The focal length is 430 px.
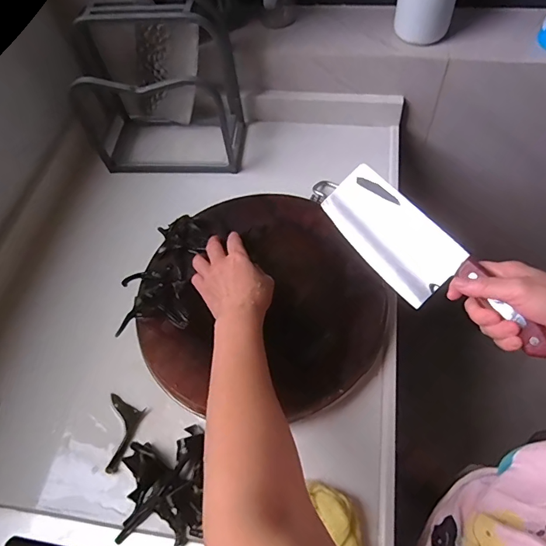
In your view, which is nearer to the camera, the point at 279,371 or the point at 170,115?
the point at 279,371

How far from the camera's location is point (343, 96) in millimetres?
686

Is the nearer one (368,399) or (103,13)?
(368,399)

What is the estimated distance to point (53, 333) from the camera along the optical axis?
0.694 m

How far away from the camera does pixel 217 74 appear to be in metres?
0.657

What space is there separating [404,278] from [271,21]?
51.0cm

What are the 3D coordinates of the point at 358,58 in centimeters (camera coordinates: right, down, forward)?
(13.2, -33.0, 65.1)

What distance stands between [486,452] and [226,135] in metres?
1.149

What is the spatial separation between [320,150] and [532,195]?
1.511ft

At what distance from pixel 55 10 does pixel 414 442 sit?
4.214 ft

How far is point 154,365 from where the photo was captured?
0.498 metres

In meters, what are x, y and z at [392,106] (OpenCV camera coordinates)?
(0.195, -0.271, 0.688)

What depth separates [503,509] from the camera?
317mm

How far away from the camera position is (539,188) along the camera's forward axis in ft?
2.680

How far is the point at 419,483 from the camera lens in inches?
46.37

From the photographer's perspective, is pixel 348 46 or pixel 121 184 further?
pixel 121 184

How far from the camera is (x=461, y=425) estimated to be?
1.241 m

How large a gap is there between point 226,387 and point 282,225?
27.7 cm

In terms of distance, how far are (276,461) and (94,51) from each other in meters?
0.645

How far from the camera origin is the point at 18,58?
2.164 feet

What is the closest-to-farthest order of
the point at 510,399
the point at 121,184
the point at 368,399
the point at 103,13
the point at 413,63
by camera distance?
the point at 368,399
the point at 103,13
the point at 413,63
the point at 121,184
the point at 510,399

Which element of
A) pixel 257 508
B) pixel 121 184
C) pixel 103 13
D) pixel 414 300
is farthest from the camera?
pixel 121 184

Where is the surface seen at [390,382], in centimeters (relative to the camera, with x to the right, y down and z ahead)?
(14.1, 13.2, 51.0)
